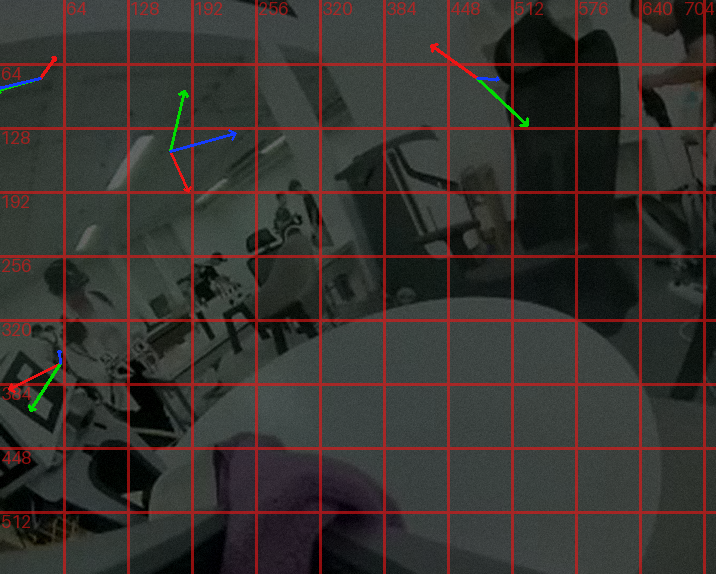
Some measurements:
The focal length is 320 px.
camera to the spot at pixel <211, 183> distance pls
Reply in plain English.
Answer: The spot at pixel <211, 183> appears at a camera distance of 15.1 ft.
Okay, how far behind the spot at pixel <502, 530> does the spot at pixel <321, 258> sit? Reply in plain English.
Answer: Depth-wise, the spot at pixel <321, 258> exceeds the spot at pixel <502, 530> by 8.7 ft.
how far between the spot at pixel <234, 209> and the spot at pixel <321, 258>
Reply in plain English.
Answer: The actual distance between the spot at pixel <234, 209> and the spot at pixel <321, 258> is close to 8.8 ft.
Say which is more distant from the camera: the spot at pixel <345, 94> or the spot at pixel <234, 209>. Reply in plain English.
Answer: Of the spot at pixel <345, 94> and the spot at pixel <234, 209>, the camera is farther from the spot at pixel <234, 209>.
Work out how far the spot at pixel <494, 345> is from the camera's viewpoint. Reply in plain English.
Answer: Relative to the camera, the spot at pixel <494, 345> sits at a depth of 1.4 ft.
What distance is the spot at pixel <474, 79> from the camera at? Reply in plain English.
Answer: From where the picture was taken, the spot at pixel <474, 79> is about 9.1 ft away.
